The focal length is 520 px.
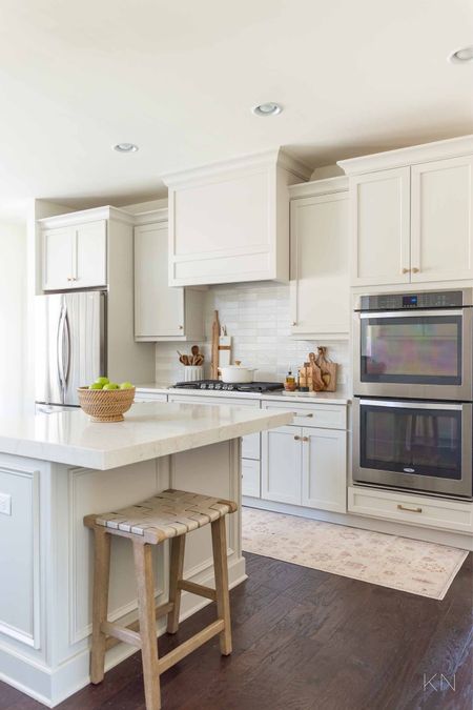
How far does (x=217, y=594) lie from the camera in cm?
203

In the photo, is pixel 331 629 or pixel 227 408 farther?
pixel 227 408

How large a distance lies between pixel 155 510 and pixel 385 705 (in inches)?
40.0

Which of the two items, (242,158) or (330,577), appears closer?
(330,577)

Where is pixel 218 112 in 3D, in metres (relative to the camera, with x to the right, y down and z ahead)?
(-0.11, -1.48, 3.18)

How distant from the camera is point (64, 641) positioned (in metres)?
1.80

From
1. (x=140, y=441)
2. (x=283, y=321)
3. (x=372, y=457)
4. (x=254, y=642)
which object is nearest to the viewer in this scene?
(x=140, y=441)

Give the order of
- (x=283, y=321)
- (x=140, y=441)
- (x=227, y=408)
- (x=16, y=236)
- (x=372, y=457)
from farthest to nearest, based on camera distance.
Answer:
(x=16, y=236), (x=283, y=321), (x=372, y=457), (x=227, y=408), (x=140, y=441)

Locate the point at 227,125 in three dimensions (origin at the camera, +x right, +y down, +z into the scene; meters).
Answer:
(-0.06, -1.48, 3.37)

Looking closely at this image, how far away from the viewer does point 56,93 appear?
2949mm

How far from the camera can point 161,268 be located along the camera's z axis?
186 inches

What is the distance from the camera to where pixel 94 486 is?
6.33ft

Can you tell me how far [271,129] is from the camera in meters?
3.42

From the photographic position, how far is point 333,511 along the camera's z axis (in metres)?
3.54

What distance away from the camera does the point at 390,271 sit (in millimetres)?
3346

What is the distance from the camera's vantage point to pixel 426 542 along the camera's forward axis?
10.7ft

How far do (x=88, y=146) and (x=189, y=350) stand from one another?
199 centimetres

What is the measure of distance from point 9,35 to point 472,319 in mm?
2817

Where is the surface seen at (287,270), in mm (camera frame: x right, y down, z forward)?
(386, -636, 3949)

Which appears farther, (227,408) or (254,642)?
(227,408)

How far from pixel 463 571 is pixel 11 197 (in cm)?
478

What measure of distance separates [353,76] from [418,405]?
6.25 ft

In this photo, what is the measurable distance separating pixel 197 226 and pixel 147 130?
2.96ft
